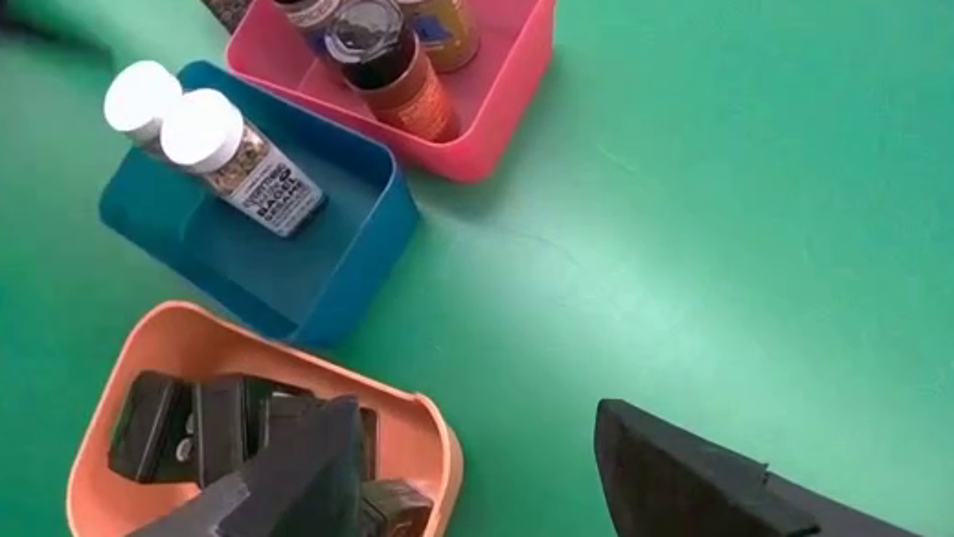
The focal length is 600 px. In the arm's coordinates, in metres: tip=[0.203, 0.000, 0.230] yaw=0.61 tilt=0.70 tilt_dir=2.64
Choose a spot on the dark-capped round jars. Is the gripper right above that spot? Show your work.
Dark-capped round jars: pixel (370, 26)
Where the gripper would land: (596, 458)
Error right in the picture: about -0.087 m
Error up in the picture: about 0.213 m
Picture right, in the arm's axes = (cos(yaw), sin(yaw)) = (cos(0.61), sin(0.61)) = (0.820, 0.573)
Picture up, in the arm's axes = (-sin(yaw), cos(yaw)) = (-0.573, 0.820)
Move = error right * picture right + error up * picture up = -0.087 * (0.820, 0.573) + 0.213 * (-0.573, 0.820) = (-0.193, 0.125) m
Goal = tip + move = (0.203, 0.000) + (-0.193, 0.125) = (0.010, 0.125) m
Distance to move = sqrt((-0.193)^2 + 0.125^2) = 0.230 m
Lined up (within 0.02 m)? 0.230 >= 0.02, so no
